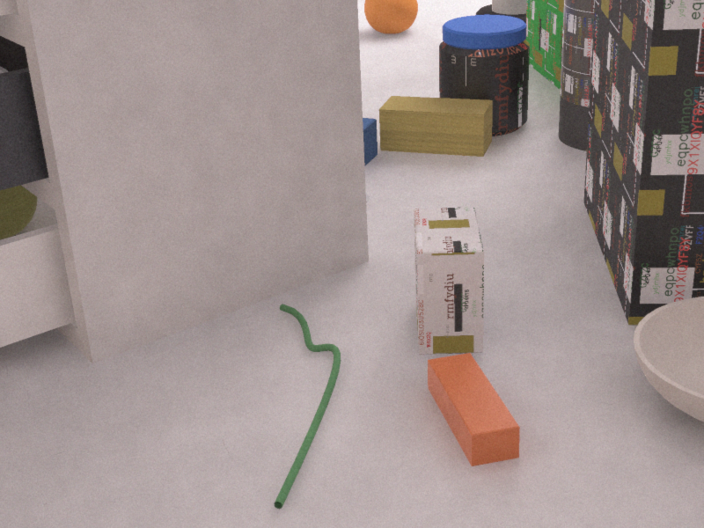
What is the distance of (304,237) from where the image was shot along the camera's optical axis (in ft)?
2.23

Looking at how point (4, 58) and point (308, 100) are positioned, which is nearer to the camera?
point (308, 100)

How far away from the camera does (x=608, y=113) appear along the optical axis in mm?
684

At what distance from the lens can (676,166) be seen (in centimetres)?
58.0

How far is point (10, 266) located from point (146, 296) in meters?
0.08

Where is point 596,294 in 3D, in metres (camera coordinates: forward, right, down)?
(0.664, 0.157, 0.020)

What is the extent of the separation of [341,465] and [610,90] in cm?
32.0

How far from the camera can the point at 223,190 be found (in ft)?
2.07

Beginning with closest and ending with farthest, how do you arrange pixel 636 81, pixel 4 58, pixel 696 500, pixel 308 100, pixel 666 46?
pixel 696 500 < pixel 666 46 < pixel 636 81 < pixel 308 100 < pixel 4 58

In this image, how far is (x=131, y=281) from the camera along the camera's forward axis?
2.007 ft

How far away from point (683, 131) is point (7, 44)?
0.45 metres

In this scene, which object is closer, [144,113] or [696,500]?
[696,500]

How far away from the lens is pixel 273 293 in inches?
26.79

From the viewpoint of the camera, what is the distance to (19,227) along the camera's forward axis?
0.72m

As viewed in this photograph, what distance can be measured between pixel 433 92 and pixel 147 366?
1.867 feet

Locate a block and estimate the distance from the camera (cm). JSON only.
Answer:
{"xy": [436, 125], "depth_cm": 90.2}

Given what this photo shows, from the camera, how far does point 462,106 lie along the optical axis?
90.9cm

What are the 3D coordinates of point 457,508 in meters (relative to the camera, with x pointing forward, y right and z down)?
(0.481, 0.049, 0.114)
